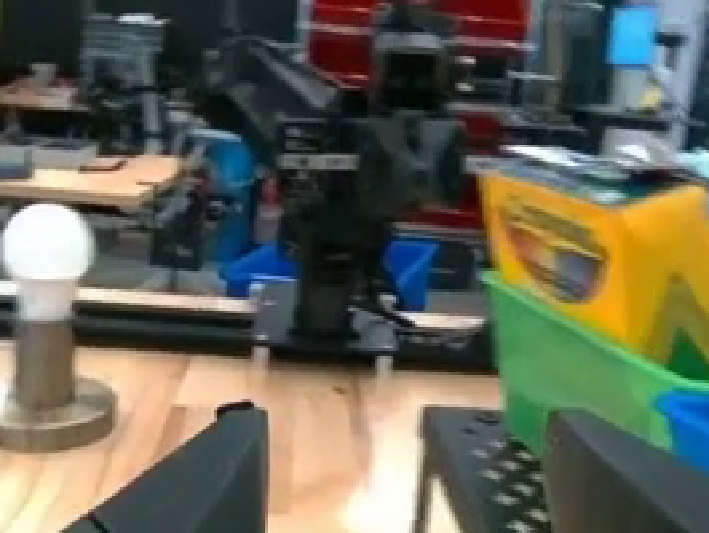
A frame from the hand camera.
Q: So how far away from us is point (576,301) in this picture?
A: 24.9 cm from the camera.
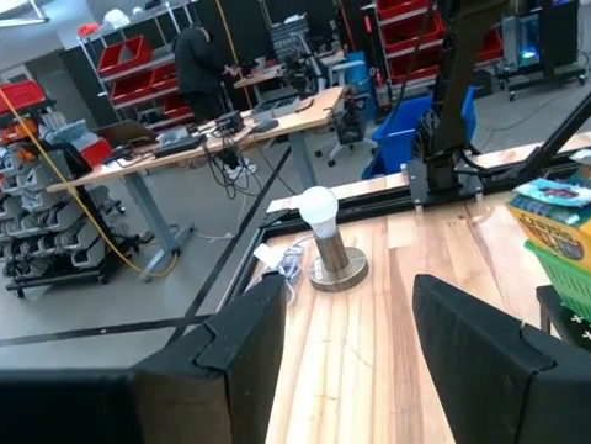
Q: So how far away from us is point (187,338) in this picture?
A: 7.1 cm from the camera.
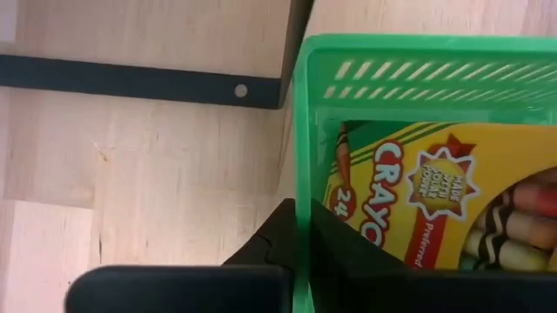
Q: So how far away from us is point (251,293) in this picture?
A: 3.4 cm from the camera.
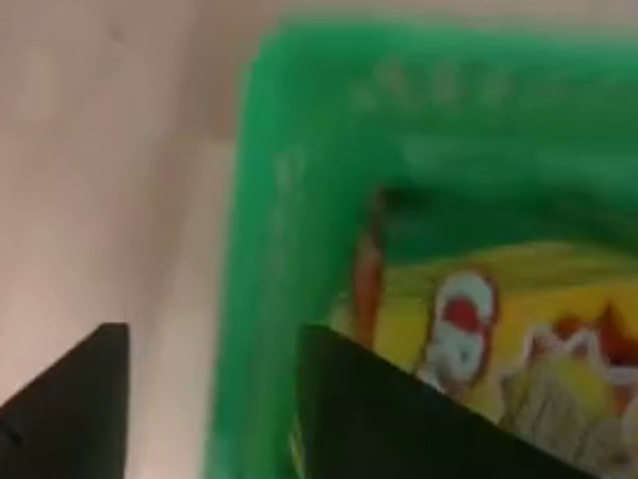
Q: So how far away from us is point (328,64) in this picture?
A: 13.4 cm from the camera.
